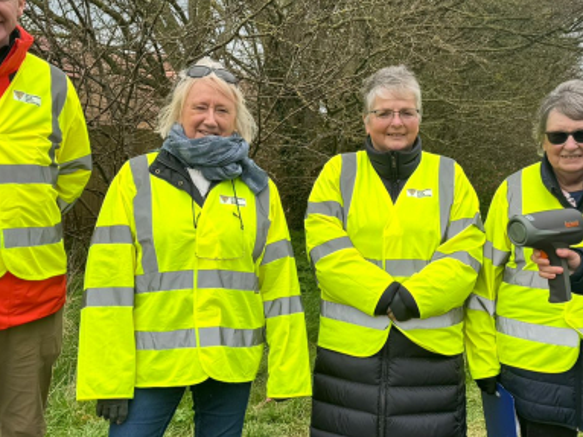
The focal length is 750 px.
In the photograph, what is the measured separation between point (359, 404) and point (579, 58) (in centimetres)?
1146

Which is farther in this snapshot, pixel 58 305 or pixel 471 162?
pixel 471 162

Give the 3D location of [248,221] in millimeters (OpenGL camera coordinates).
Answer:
(-159, -12, -2890)

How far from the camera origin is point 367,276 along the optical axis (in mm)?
2964

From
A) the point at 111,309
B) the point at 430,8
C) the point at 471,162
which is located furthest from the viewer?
the point at 471,162

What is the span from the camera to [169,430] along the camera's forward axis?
17.1 ft

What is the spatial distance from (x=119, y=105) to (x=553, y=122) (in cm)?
419

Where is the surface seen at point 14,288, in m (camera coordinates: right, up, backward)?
(-0.99, -0.25, -2.79)

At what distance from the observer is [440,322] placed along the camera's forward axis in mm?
3021

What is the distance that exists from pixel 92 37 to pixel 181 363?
163 inches

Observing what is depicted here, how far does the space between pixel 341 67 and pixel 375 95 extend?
383cm

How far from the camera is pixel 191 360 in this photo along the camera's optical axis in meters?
2.75

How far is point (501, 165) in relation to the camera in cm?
1126

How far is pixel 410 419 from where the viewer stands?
9.79ft

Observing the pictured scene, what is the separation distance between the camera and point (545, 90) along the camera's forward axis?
37.2ft

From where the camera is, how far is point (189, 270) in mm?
2792

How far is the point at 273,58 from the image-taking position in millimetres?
6830

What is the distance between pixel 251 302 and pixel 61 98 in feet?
3.58

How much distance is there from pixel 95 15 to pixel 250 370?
469cm

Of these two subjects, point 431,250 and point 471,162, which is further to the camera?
point 471,162

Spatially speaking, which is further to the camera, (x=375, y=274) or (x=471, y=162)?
(x=471, y=162)

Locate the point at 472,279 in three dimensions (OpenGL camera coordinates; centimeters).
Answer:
(73, -24, -299)

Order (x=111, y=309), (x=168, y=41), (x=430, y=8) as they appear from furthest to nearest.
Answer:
(x=430, y=8) > (x=168, y=41) > (x=111, y=309)
